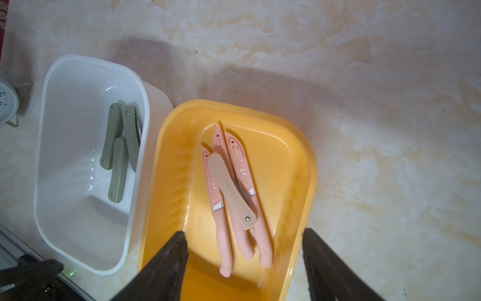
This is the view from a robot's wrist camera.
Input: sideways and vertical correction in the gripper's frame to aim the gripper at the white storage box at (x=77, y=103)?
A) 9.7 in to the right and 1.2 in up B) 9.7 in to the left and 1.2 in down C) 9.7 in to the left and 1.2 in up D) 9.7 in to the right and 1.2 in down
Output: C) 9.7 in to the left and 1.2 in up
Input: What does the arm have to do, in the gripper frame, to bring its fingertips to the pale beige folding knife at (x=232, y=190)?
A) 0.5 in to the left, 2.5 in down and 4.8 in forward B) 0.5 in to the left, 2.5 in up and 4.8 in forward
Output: A) 0.5 in to the left, 2.5 in down and 4.8 in forward
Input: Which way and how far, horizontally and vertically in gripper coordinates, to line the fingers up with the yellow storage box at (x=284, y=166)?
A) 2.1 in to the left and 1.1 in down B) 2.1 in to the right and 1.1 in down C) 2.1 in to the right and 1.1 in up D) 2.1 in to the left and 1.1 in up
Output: B) 2.1 in to the right and 1.1 in down
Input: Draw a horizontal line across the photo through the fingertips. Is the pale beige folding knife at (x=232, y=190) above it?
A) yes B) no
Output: A) yes
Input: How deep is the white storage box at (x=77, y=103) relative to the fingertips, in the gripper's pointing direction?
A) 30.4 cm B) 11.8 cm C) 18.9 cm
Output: C) 18.9 cm
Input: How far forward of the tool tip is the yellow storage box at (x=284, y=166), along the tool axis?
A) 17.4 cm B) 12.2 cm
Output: B) 12.2 cm
